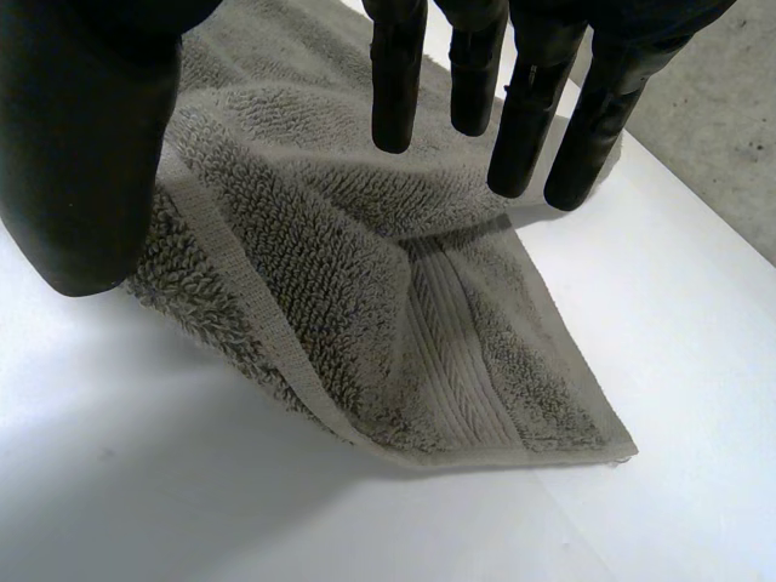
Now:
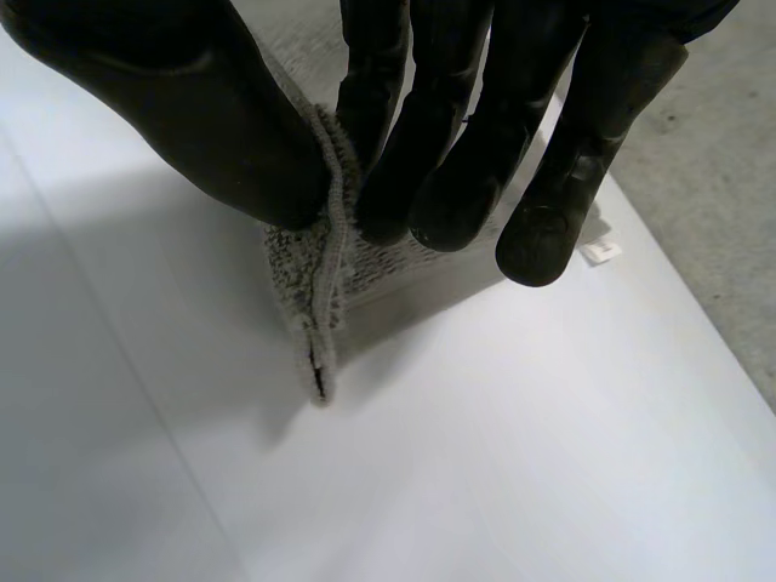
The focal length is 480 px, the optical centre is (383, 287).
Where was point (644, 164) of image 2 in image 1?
[740, 191]
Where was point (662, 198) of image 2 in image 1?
[765, 219]
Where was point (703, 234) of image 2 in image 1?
out of view
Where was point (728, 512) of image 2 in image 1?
out of view
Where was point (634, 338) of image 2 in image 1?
[765, 349]
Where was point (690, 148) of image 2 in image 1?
out of view
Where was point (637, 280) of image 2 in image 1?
[755, 297]
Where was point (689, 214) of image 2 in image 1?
out of view
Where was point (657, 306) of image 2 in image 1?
out of view
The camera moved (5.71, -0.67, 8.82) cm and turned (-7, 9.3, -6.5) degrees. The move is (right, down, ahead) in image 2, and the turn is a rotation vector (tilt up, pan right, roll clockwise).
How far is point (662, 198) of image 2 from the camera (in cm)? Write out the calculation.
Same point in image 1: (765, 219)
Lens distortion: small
Without the rotation = (765, 219) rotated by (7, -9.3, 6.5) degrees = (665, 205)
Shift in y = 205 - 198 = 7 px, too small to triangulate
Depth ≈ 51.2 cm
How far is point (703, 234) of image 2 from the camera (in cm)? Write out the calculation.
Same point in image 1: out of view, so can't triangulate
Depth ≈ 49.9 cm
